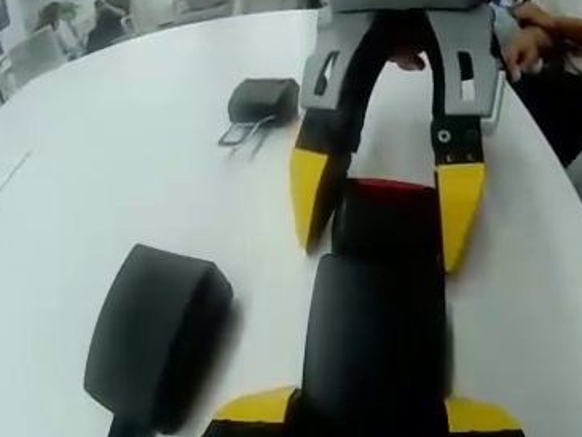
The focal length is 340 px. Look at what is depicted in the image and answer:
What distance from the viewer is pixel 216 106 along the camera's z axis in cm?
30.9

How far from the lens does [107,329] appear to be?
0.413ft

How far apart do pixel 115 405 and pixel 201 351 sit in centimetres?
4.6

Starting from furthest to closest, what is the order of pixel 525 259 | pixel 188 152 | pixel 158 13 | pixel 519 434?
1. pixel 158 13
2. pixel 188 152
3. pixel 525 259
4. pixel 519 434

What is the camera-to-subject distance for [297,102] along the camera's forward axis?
271 millimetres

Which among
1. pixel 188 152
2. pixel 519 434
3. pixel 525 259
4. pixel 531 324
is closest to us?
pixel 519 434

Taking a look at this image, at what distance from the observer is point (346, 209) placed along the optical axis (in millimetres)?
156

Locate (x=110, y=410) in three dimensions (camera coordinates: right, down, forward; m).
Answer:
(-0.078, 0.074, 0.108)

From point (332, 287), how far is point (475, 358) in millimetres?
71

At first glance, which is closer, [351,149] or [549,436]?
[549,436]

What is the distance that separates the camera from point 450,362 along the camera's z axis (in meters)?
0.122

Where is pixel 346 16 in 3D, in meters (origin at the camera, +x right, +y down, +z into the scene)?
(0.024, -0.109, 0.158)

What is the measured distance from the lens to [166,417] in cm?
11.0

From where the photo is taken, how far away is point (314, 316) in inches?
4.62

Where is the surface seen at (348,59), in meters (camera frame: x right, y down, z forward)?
(0.026, -0.082, 0.159)

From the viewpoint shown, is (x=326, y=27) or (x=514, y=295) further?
(x=326, y=27)

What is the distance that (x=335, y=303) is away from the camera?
0.384 feet

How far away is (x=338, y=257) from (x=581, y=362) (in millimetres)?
128

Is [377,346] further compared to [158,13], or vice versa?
[158,13]

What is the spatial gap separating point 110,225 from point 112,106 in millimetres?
238

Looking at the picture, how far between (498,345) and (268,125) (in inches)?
8.89

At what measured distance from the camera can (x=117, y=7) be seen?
310.1cm
